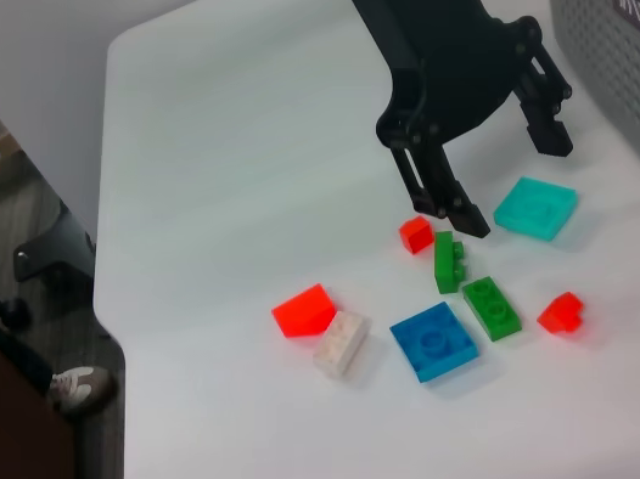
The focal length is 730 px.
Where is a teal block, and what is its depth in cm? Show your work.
Position in the image: (534, 208)
Opposite edges: (504, 199), (568, 217)
Apparent span = √((568 - 504)² + (217 - 199)²) = 66 px
True span ≈ 3.5 cm
Depth = focal length · true span / apparent span = 730 · 3.5 / 66 = 38.7 cm
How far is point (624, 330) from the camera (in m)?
0.34
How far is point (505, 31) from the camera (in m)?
0.35
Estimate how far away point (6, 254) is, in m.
1.79
